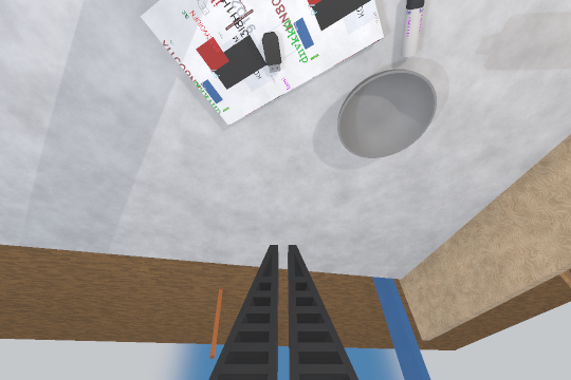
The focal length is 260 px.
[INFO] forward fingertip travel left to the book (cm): 27.6
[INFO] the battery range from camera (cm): 30.2
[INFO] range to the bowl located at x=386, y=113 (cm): 39.2
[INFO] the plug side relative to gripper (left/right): left
